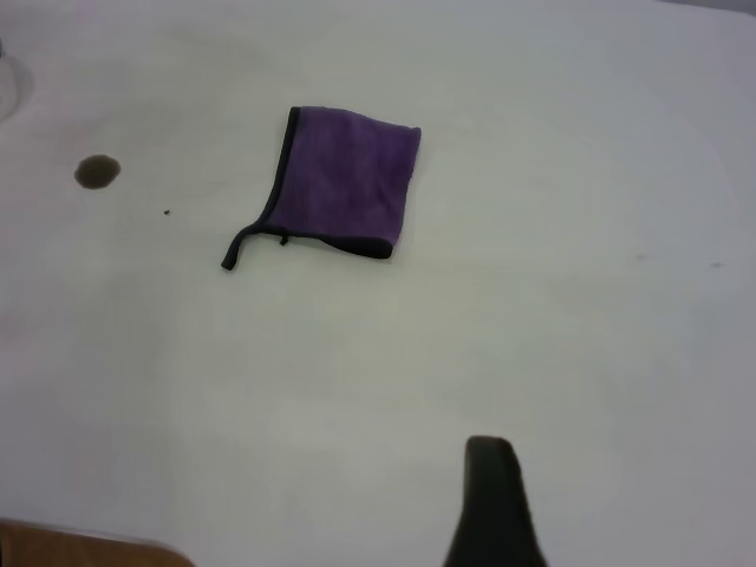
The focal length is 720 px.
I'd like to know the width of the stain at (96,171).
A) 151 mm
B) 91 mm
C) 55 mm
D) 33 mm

D) 33 mm

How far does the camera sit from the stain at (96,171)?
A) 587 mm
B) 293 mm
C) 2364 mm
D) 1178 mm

A) 587 mm

